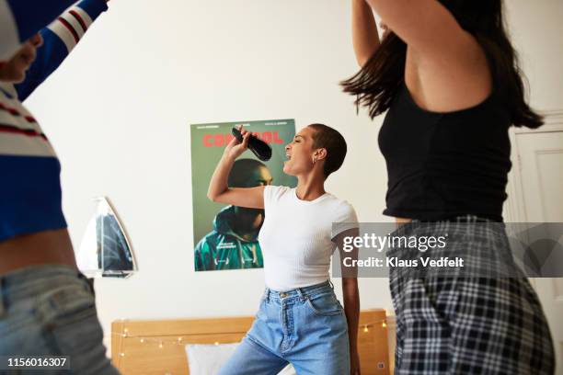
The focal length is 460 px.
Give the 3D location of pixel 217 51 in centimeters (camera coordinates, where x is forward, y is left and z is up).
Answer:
(296, 41, 88)

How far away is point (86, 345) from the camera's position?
1.96 ft

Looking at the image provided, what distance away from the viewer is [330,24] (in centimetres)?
296

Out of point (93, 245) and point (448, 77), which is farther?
point (93, 245)

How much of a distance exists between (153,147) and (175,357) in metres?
1.25

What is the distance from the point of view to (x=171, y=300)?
8.93ft

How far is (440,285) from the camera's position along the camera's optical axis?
673mm

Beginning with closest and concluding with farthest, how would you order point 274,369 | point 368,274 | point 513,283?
point 513,283, point 274,369, point 368,274

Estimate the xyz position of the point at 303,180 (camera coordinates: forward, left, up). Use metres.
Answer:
(1.86, -0.09, 0.03)

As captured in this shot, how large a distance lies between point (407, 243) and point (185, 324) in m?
2.12

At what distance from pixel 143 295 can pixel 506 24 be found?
2428 mm

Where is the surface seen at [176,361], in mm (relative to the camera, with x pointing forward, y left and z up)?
(2533, 577, -955)

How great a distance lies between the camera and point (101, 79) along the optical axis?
295cm

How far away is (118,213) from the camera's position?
2.82 meters

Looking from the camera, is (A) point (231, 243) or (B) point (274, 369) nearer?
(B) point (274, 369)

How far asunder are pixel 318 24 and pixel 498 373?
269 centimetres

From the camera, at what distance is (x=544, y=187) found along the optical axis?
2842 millimetres

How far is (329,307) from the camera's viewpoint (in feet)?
5.20

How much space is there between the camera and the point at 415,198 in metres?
0.73

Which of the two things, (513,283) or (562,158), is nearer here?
(513,283)

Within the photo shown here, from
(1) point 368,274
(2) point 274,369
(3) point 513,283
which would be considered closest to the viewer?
(3) point 513,283

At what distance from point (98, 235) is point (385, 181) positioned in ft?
5.81

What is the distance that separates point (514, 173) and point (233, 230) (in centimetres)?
176
